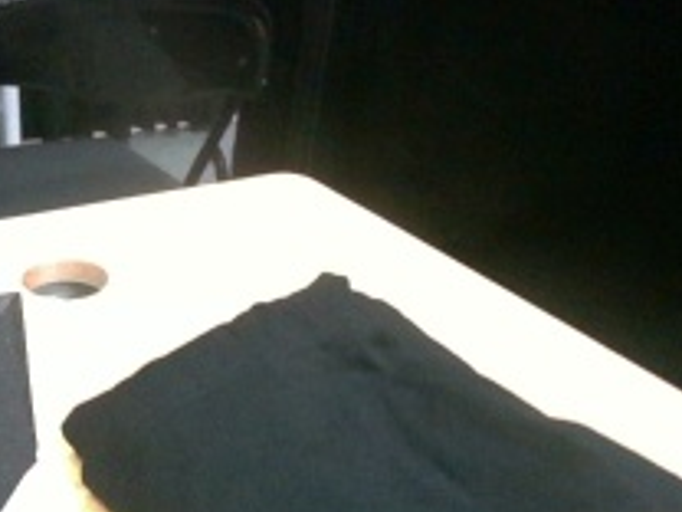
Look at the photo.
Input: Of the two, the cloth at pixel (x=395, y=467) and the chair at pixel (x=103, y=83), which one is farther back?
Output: The chair
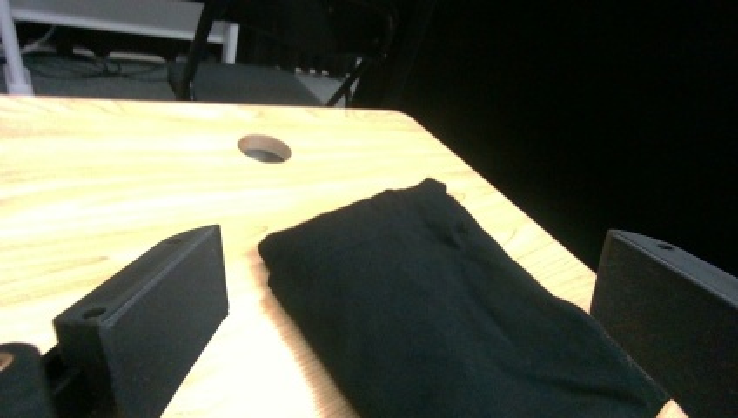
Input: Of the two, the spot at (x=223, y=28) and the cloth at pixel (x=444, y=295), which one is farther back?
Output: The spot at (x=223, y=28)
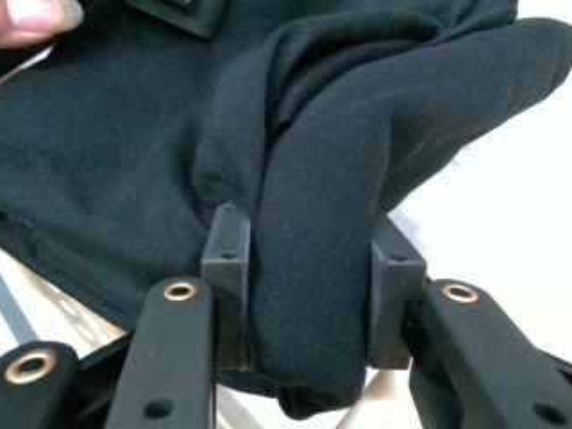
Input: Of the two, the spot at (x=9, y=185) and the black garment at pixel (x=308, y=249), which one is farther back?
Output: The spot at (x=9, y=185)
